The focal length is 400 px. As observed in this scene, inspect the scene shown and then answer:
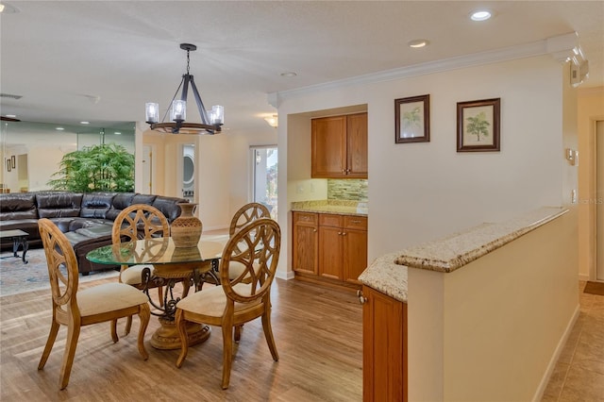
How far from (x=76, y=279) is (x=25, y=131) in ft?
22.0

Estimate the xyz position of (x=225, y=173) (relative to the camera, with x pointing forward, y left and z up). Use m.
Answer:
(9.07, 1.76, 0.64)

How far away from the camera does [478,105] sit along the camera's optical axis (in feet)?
11.3

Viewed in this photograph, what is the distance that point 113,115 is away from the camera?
6.96 metres

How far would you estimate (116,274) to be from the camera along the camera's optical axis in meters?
5.10

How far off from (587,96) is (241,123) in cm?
545

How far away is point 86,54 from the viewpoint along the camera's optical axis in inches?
135

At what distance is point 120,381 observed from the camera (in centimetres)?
243

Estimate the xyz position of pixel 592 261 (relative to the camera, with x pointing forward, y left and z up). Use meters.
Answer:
(4.84, -3.55, -0.74)

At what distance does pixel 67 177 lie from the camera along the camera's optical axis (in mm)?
8016

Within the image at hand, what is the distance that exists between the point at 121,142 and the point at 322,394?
733 centimetres

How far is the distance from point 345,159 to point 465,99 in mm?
1601

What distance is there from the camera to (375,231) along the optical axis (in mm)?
4109

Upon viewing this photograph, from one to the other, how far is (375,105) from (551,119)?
62.8 inches

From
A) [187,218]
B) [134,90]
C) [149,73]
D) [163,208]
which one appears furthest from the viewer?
[163,208]

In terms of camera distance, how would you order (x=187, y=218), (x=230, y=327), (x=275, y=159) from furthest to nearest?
(x=275, y=159) > (x=187, y=218) > (x=230, y=327)

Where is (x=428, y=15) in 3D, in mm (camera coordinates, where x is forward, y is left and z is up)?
(2578, -828, 1209)

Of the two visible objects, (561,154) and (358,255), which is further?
(358,255)

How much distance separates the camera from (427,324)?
1192 millimetres

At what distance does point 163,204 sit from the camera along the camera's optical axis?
6.00 meters

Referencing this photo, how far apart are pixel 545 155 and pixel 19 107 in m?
7.04

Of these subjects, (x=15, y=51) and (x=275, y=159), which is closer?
(x=15, y=51)

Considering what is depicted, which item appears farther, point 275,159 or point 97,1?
point 275,159
